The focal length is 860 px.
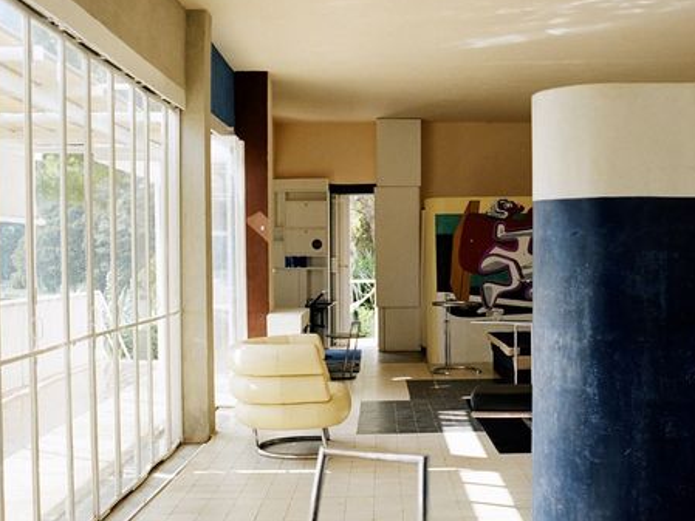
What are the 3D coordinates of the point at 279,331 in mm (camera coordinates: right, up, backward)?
(-751, -794, -9632)

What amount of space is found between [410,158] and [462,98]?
204cm

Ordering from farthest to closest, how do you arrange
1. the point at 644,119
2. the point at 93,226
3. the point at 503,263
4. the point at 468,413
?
the point at 503,263, the point at 468,413, the point at 93,226, the point at 644,119

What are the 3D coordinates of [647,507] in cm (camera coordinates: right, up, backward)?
(142, -117, -396)

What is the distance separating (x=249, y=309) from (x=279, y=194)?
12.5ft

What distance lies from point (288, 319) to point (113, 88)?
4372mm

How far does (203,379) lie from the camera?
774 cm

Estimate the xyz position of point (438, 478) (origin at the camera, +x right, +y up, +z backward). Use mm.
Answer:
(674, -1608, -6266)

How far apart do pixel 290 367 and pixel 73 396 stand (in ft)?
6.64

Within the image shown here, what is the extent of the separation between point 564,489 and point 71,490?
8.91 feet

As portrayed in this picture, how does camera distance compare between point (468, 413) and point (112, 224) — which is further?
point (468, 413)

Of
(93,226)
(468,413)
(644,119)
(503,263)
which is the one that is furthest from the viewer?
(503,263)

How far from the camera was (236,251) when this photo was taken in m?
10.5

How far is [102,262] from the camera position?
5.56 meters

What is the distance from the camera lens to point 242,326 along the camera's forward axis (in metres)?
10.4

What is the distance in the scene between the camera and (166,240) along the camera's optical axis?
24.1 feet

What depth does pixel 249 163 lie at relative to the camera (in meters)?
10.3

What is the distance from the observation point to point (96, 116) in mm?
5428

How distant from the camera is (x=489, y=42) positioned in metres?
8.65

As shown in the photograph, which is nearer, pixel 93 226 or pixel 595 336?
pixel 595 336

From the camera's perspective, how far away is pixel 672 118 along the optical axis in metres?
3.91

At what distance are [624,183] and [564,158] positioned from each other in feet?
1.05

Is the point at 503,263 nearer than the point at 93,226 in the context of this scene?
No
